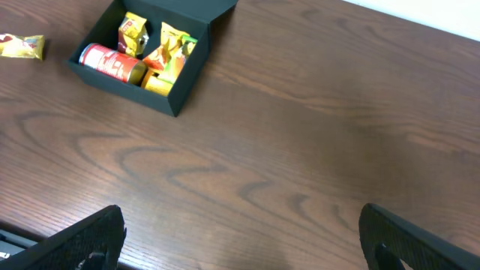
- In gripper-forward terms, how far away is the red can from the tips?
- About 37.4 centimeters.
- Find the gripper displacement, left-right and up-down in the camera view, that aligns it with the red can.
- 23.1 centimeters left and 0.7 centimeters up.
